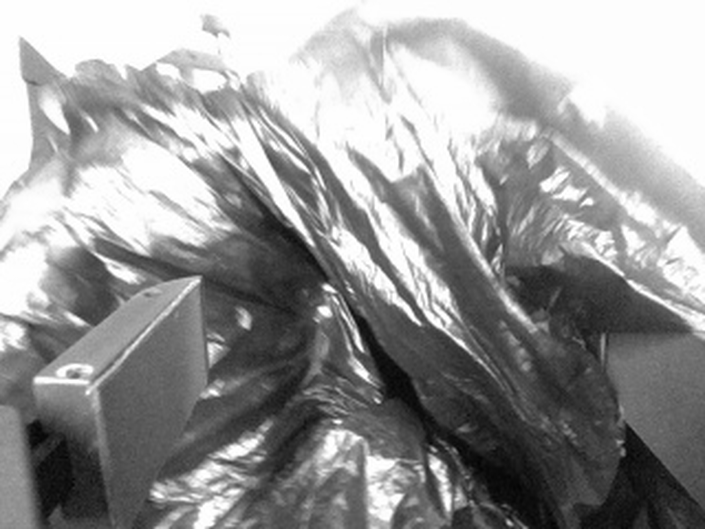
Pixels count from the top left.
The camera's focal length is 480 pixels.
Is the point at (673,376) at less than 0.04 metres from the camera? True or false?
False

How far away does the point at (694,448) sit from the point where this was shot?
0.073 metres.

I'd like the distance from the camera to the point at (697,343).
Close to 0.072 metres.

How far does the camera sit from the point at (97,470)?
0.063 metres.

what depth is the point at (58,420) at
0.061 metres, roughly.

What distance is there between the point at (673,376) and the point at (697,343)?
Just about 0.008 metres.

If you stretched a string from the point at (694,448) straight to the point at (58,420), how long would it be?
About 0.091 metres, straight-line.

